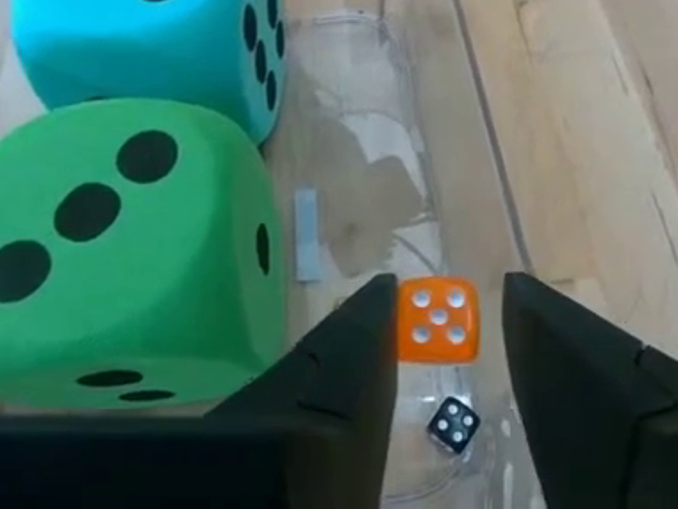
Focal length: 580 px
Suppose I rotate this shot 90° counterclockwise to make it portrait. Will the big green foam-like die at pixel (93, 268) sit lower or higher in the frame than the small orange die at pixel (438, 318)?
lower

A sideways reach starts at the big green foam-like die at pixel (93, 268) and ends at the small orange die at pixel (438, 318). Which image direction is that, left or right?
right

